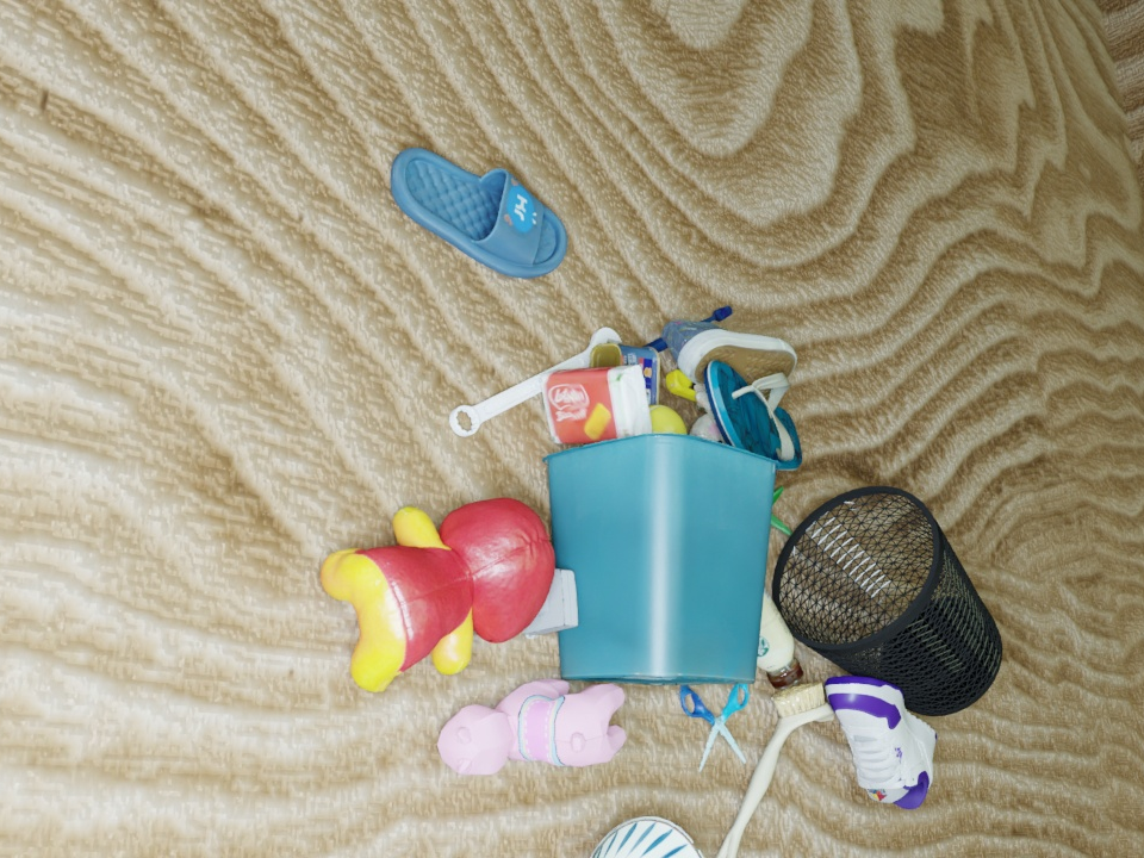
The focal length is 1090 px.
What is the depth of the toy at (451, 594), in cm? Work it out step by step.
Opposite edges: (327, 594), (543, 522)
Physical span across the view ≈ 19.6 cm
Span in pixels = √((543 - 327)² + (594 - 522)²) = 228 px
Distance from the camera = focal length · physical span / span in pixels = 1090 · 19.6 / 228 = 93.7 cm
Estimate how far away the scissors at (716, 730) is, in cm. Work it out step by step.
Opposite edges: (741, 683), (741, 763)
Physical span across the view ≈ 8.7 cm
Span in pixels = 763 - 683 = 80 px
Distance from the camera = focal length · physical span / span in pixels = 1090 · 8.7 / 80 = 118.5 cm
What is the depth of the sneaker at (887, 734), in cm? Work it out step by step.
Opposite edges: (865, 677), (915, 808)
Physical span across the view ≈ 16.9 cm
Span in pixels = √((915 - 865)² + (808 - 677)²) = 140 px
Distance from the camera = focal length · physical span / span in pixels = 1090 · 16.9 / 140 = 131.6 cm
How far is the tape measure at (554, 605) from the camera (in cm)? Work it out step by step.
Opposite edges: (568, 569), (533, 636)
Physical span across the view ≈ 7.1 cm
Span in pixels = √((568 - 533)² + (636 - 569)²) = 76 px
Distance from the camera = focal length · physical span / span in pixels = 1090 · 7.1 / 76 = 101.8 cm
